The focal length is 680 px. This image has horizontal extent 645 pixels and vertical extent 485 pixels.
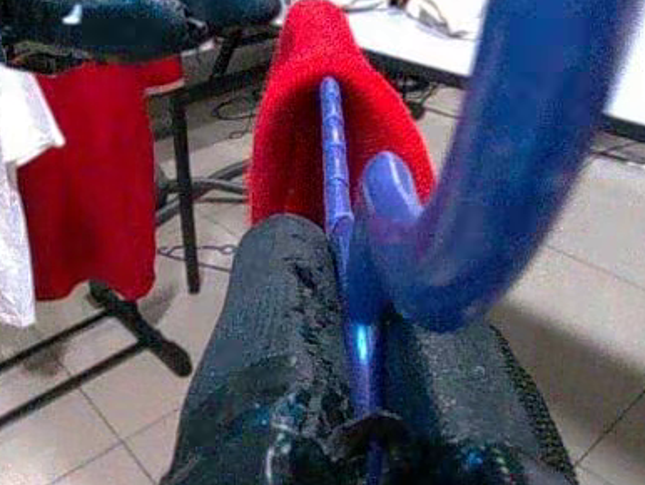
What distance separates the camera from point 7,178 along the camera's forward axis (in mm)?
1044

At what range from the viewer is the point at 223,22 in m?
0.25

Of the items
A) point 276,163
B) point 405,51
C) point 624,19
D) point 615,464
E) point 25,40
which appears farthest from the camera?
point 615,464

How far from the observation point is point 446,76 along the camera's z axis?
0.76 meters

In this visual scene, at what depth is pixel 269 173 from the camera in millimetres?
140

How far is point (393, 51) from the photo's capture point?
32.09 inches

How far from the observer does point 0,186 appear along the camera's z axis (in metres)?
1.05

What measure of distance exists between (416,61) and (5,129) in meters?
0.63

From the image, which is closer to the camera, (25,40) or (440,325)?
(440,325)

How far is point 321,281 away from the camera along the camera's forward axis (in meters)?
0.07

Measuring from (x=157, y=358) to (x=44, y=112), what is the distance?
569 millimetres

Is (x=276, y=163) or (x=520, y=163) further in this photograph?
(x=276, y=163)

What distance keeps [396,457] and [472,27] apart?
855 mm

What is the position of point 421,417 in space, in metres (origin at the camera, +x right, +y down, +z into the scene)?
(0.009, 0.016, 0.064)

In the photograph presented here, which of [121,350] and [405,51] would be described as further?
[121,350]

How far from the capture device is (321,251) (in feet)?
0.26

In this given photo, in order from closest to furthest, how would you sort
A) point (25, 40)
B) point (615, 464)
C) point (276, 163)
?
point (276, 163) → point (25, 40) → point (615, 464)

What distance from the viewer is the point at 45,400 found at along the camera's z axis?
1254 mm

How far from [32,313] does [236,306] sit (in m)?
1.19

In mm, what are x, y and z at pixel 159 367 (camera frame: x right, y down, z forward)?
(-325, 246, 1329)

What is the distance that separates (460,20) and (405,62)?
0.12 meters

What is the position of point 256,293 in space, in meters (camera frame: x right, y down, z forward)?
(-0.007, 0.005, 0.071)

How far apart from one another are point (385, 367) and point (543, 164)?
0.105 ft
